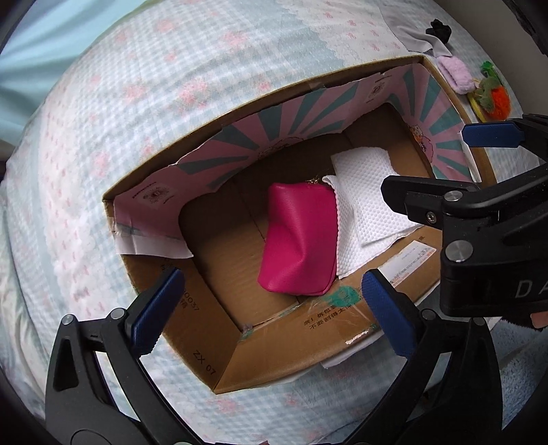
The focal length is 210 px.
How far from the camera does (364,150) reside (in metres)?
0.201

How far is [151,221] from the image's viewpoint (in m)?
0.161

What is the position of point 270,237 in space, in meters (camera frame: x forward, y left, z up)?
(0.194, 0.004, -0.026)

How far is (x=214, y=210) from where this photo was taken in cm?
21.1

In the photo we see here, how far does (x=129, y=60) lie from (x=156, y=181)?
308mm

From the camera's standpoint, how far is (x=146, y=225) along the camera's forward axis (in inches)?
5.97

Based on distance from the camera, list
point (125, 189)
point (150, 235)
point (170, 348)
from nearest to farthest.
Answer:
1. point (125, 189)
2. point (150, 235)
3. point (170, 348)

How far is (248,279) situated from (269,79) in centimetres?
23.4

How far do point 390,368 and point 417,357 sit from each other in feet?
0.818

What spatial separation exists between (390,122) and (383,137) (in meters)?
0.027

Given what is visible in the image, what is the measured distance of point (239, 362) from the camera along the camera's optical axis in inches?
5.52

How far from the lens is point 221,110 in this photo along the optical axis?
0.223 m

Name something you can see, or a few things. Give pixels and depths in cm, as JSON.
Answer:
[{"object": "pink pouch", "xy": [297, 243], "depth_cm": 16.4}, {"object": "cardboard box", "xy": [219, 346], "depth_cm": 15.1}, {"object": "folded white towel", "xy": [369, 208], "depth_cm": 19.3}]

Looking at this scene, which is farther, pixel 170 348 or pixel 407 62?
pixel 170 348

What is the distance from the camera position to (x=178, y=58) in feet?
0.749

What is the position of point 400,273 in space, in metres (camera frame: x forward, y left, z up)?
(0.143, -0.101, -0.051)

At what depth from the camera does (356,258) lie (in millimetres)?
187

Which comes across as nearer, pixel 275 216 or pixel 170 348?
pixel 275 216
